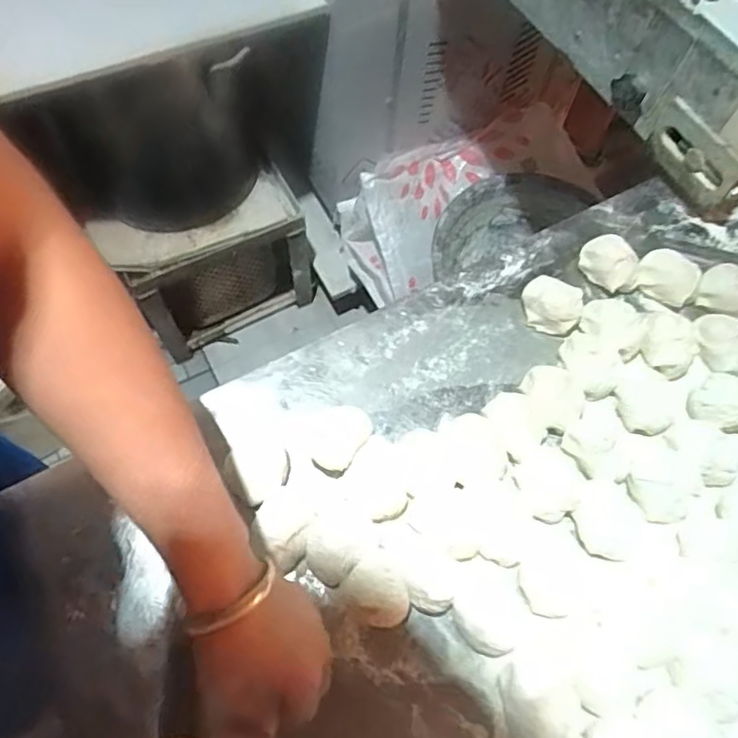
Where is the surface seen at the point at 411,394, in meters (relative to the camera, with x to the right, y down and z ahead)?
(0.037, 0.022, 0.510)

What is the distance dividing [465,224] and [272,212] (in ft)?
1.204

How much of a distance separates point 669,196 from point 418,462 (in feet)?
1.289

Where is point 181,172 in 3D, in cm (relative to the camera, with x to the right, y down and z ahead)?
(-31.0, -32.5, 97.9)

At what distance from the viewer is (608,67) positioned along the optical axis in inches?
24.42

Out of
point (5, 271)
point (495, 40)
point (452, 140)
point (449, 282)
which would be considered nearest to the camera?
point (5, 271)

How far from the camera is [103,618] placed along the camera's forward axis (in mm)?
425

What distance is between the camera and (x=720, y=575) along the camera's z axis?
16.81 inches

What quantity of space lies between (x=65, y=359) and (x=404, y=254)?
84.7 centimetres

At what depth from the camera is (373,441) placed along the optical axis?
1.524 ft

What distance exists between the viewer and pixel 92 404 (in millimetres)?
292

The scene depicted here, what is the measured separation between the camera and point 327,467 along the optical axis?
0.459 m

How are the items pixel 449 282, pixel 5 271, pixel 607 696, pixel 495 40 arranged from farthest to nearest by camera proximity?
pixel 495 40 > pixel 449 282 > pixel 607 696 > pixel 5 271

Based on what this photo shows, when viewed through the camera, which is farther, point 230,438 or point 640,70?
point 640,70

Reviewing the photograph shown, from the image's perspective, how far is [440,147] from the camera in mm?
1176

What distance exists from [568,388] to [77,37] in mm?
1112

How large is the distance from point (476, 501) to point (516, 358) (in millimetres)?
138

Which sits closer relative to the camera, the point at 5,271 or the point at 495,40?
the point at 5,271

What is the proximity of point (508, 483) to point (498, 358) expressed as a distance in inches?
4.51

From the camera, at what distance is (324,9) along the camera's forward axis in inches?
34.24

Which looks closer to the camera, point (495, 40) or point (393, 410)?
point (393, 410)

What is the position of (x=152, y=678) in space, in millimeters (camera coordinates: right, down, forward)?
(-151, 216, 414)

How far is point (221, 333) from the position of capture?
1337 mm
